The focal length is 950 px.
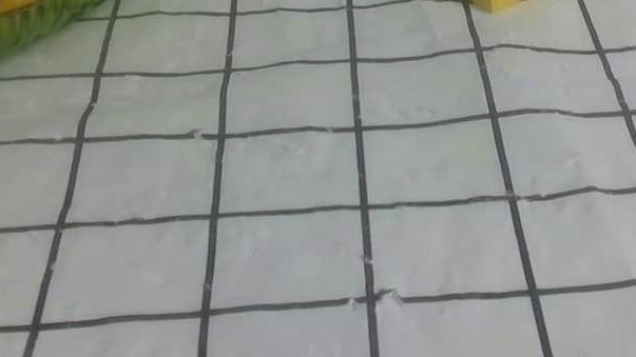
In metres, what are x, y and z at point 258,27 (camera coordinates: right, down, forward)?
(-0.023, -0.060, 0.384)

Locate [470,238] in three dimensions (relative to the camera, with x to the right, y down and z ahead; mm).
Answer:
(47, 18, 289)

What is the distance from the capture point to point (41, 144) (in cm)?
34.1

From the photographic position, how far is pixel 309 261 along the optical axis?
0.29m

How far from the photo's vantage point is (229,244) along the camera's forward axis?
29.7cm

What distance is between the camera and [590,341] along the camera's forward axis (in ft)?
0.84

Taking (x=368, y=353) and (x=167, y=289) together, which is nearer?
(x=368, y=353)

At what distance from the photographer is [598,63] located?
34.7 centimetres

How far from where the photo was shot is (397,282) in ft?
0.92

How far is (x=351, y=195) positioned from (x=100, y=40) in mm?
138

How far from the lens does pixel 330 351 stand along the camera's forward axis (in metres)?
0.26

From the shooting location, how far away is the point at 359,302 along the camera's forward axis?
10.80 inches

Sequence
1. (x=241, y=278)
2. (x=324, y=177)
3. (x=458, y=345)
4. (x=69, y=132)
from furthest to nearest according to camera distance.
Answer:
(x=69, y=132) → (x=324, y=177) → (x=241, y=278) → (x=458, y=345)

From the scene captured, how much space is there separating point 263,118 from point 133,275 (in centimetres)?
7.9

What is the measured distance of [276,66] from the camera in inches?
14.30

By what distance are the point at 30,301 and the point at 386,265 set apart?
0.10m

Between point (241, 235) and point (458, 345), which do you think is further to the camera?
point (241, 235)

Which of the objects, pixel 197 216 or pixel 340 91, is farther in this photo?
pixel 340 91

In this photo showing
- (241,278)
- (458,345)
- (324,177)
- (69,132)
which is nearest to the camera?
(458,345)

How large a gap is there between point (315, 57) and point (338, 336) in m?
0.13

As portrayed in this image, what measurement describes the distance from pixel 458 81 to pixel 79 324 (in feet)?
0.52

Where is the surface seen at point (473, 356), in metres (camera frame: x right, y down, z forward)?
(0.042, 0.048, 0.257)

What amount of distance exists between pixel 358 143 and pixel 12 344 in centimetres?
12.6
